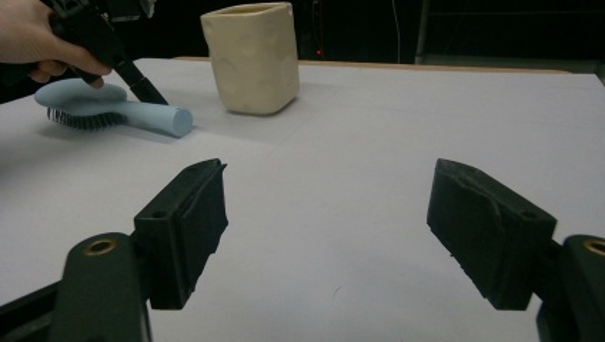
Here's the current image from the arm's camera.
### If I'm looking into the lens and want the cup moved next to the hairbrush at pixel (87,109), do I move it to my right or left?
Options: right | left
right

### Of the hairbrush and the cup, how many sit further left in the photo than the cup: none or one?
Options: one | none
one

